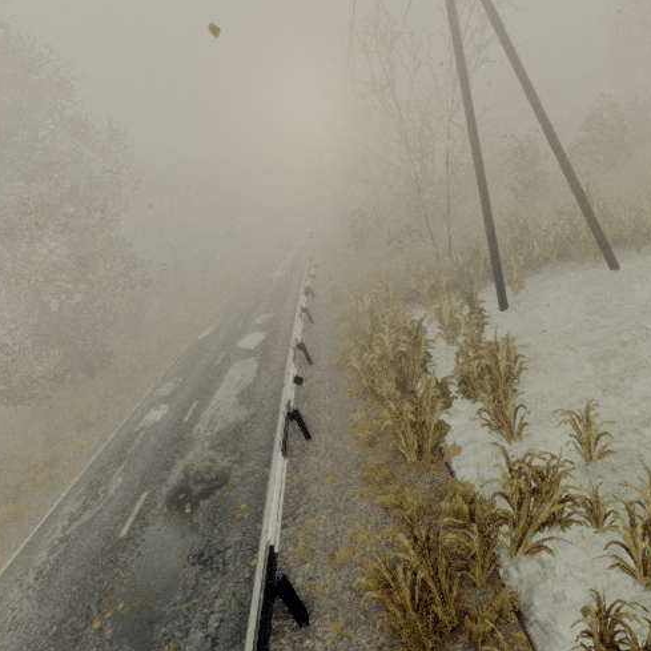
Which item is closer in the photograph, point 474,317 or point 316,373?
point 474,317

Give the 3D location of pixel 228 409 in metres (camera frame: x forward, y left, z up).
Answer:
(14.09, 3.18, -2.81)

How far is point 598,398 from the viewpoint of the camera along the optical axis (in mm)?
8769

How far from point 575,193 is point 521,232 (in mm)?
3954

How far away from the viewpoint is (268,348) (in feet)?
61.6

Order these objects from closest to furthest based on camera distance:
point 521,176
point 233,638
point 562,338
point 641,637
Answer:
point 641,637 → point 233,638 → point 562,338 → point 521,176

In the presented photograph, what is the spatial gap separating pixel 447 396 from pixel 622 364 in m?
4.05

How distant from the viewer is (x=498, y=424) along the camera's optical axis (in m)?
8.21

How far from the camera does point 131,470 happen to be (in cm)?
1263

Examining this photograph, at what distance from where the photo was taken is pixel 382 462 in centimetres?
886

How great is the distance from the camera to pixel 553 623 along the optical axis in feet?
16.9

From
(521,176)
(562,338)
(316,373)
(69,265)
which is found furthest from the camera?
(521,176)

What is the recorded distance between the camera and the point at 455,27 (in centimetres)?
1166

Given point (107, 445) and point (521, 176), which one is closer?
point (107, 445)

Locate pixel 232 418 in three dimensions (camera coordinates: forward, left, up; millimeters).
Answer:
(13314, 2886, -2951)

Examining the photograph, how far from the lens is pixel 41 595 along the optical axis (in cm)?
877

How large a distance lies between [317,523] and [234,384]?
8946 millimetres

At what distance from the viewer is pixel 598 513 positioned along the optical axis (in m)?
5.74

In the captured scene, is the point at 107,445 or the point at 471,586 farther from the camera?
the point at 107,445

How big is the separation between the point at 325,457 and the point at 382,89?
613 inches

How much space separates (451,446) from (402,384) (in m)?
3.75

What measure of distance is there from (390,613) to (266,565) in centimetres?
215
